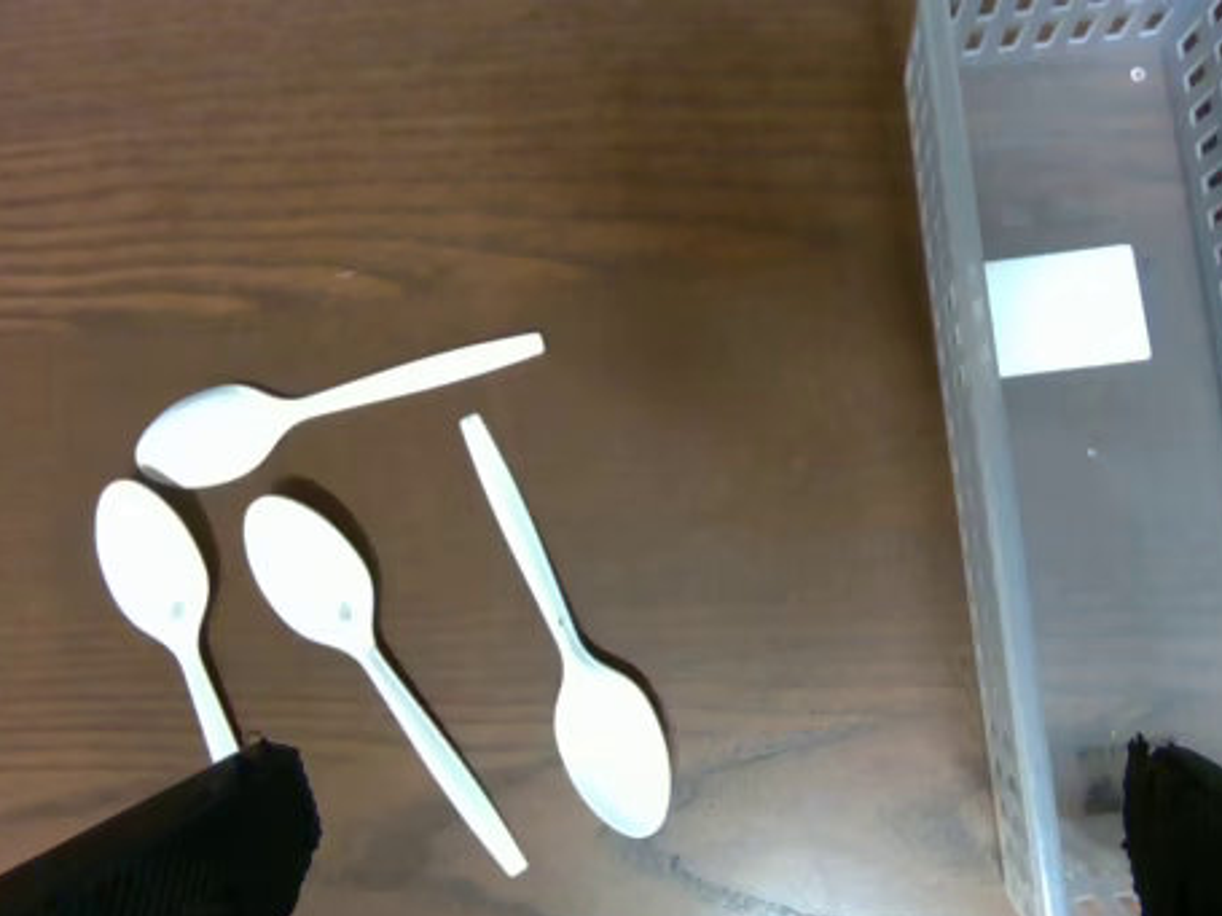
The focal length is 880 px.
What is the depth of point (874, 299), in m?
0.336
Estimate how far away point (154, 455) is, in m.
0.341
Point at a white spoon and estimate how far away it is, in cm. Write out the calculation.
Location: (149, 552)
Opposite edges: (111, 483), (221, 704)
Apparent span = √((221 - 111)² + (704 - 483)²) = 247 px
Real span ≈ 9.5 cm
Distance from the camera = focal length × real span / apparent span = 880 × 9.5 / 247 = 33.8 cm
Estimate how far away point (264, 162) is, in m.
0.352
